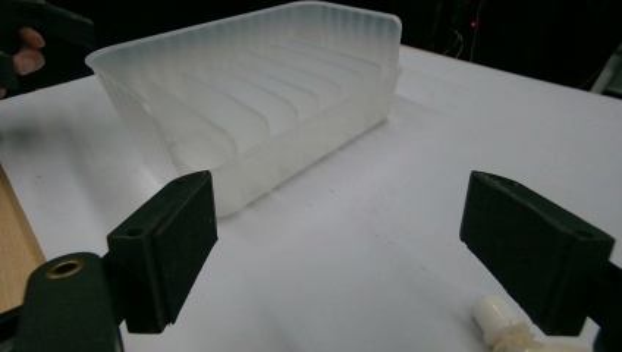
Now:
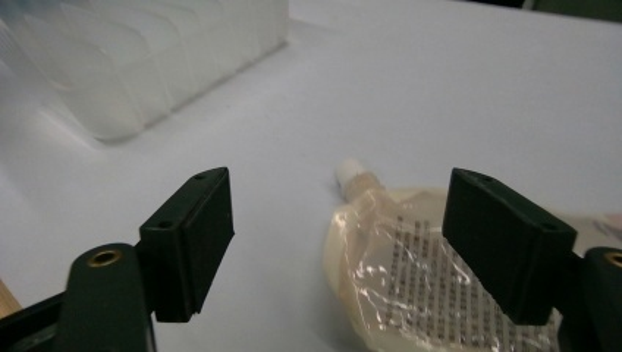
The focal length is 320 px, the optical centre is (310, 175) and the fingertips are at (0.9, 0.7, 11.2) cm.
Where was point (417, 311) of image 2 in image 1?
out of view
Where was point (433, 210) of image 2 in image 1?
out of view
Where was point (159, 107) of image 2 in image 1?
[264, 187]
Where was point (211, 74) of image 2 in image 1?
[317, 153]
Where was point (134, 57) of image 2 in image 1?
[255, 142]
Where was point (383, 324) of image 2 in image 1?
out of view
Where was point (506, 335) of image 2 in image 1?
out of view
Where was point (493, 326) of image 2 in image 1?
out of view
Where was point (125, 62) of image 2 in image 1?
[247, 146]
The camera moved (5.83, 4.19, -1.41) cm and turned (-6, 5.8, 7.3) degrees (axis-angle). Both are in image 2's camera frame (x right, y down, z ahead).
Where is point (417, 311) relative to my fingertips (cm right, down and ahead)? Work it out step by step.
Same point in image 1: out of view, so can't triangulate
Depth ~ 13.5 cm
Right of the camera = (x - centre x) * depth / focal length = (417 - 310) * 13.5 / 320 = 4.5 cm
Down from the camera = (y - centre y) * depth / focal length = (311 - 175) * 13.5 / 320 = 5.7 cm
Offset = (right, down, depth) - fingertips = (4.5, 5.7, 13.5) - (0.9, 0.7, 11.2) = (3.6, 5.0, 2.3) cm
If I closed now, would that point be between the fingertips? no
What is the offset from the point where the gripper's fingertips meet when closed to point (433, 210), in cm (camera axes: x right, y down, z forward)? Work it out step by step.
Same point in image 1: out of view, so can't triangulate
Depth ~ 16.6 cm
Right of the camera = (x - centre x) * depth / focal length = (433 - 310) * 16.6 / 320 = 6.4 cm
Down from the camera = (y - centre y) * depth / focal length = (210 - 175) * 16.6 / 320 = 1.8 cm
Offset = (right, down, depth) - fingertips = (6.4, 1.8, 16.6) - (0.9, 0.7, 11.2) = (5.5, 1.1, 5.4) cm
If I closed now, would that point be between the fingertips? no
